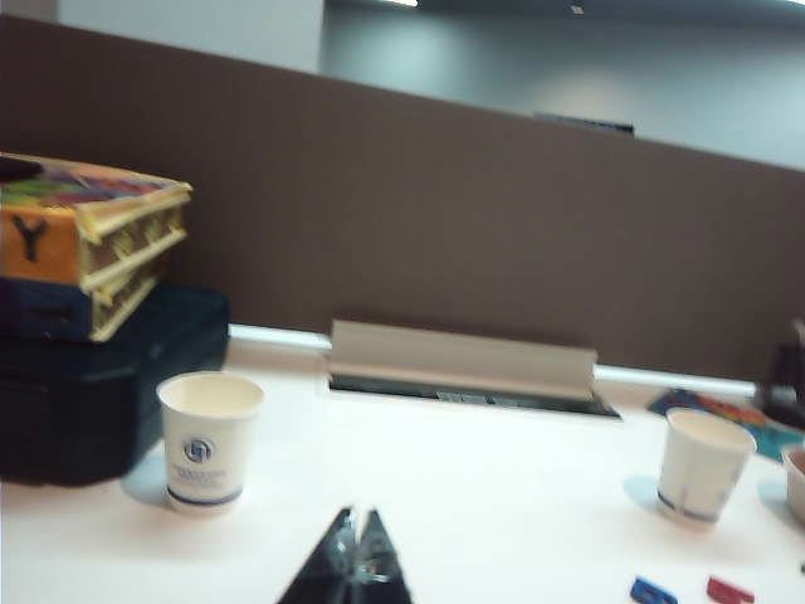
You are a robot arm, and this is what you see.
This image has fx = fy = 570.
Input: lateral offset of the dark case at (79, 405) from the end effector's fingertips. Tell me briefly.
Output: About 23.0cm to the left.
Input: Can you confirm the centred logo lies to the right of the end effector? (yes/no)
Output: No.
Input: If I'm looking through this camera, how far away is the dark case? Tell me briefly.
Output: It's 40.7cm away.
